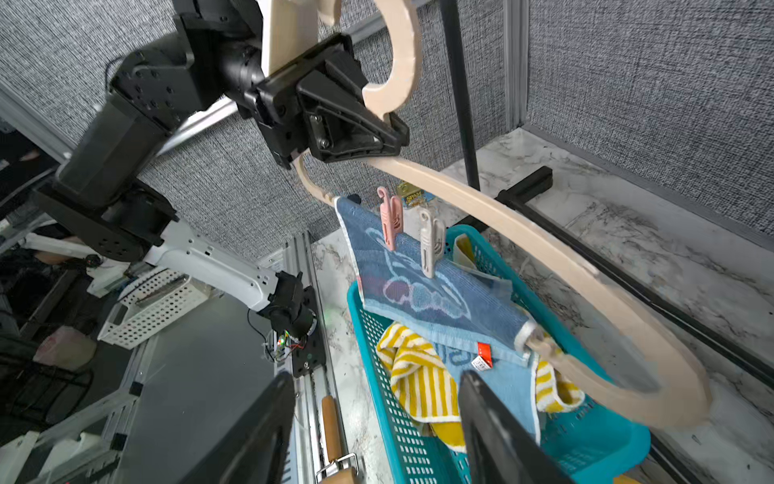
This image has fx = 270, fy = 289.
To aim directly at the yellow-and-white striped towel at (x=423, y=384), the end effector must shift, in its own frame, down.
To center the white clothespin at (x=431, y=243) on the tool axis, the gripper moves 4.6 centimeters to the right and 2.3 centimeters down.
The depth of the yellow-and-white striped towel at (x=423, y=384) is 40.3 centimeters.
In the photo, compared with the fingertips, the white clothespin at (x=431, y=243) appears higher.
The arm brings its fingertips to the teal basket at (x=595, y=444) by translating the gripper 24.9 centimeters to the right, 25.1 centimeters down and 11.7 centimeters forward.
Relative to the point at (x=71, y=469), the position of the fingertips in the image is higher.
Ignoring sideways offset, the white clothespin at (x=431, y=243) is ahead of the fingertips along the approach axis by 14.7 centimeters.
